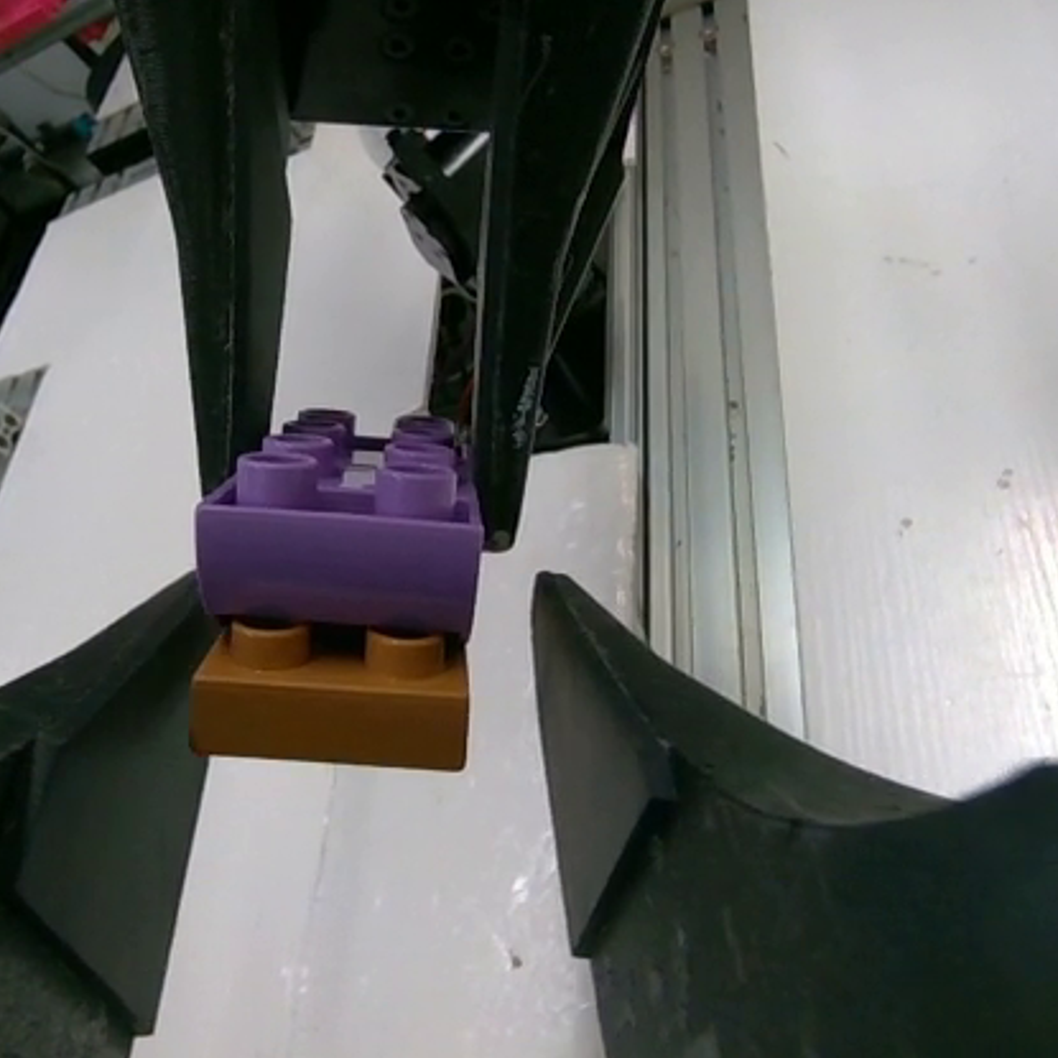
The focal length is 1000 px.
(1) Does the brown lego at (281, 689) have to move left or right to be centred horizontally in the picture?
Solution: Right.
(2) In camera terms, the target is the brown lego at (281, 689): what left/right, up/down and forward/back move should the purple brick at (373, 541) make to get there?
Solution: 0.4 inches to the left, 0.7 inches down, 0.1 inches forward.
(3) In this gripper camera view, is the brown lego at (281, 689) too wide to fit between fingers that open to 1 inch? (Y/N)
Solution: N.
